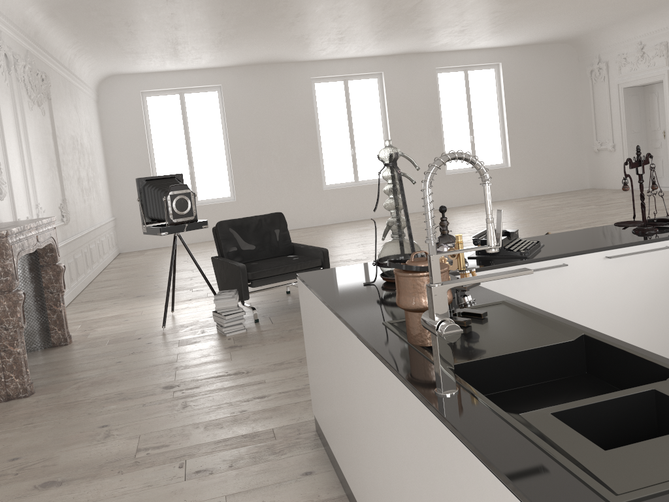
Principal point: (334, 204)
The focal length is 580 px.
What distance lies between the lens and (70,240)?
315 inches

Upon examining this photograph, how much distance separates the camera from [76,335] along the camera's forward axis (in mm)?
5887

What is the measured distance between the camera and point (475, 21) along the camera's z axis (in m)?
11.1

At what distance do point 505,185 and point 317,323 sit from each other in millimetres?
12820

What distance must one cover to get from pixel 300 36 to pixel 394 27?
1.75 meters

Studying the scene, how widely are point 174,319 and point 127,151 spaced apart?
293 inches

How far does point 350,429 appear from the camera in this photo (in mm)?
2269

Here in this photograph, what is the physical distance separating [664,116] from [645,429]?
46.0 ft

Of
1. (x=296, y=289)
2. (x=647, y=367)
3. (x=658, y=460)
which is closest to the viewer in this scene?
(x=658, y=460)

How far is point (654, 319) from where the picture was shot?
9.89ft

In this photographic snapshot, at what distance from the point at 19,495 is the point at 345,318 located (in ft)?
6.67

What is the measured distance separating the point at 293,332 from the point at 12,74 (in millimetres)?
4239

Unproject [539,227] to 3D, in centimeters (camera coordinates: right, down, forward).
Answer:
(341, 37, 960)

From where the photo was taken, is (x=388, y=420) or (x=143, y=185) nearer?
(x=388, y=420)

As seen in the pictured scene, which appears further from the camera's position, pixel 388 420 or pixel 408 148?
pixel 408 148

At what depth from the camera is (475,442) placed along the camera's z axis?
1.15m

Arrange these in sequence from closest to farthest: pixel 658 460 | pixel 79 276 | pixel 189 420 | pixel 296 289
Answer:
1. pixel 658 460
2. pixel 189 420
3. pixel 296 289
4. pixel 79 276

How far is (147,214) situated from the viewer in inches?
237

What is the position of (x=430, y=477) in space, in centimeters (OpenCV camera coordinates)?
(23, 67, 141)

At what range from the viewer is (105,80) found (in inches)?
487

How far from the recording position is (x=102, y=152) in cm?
1207

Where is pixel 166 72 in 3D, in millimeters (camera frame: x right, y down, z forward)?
(-3674, -2904, 12662)
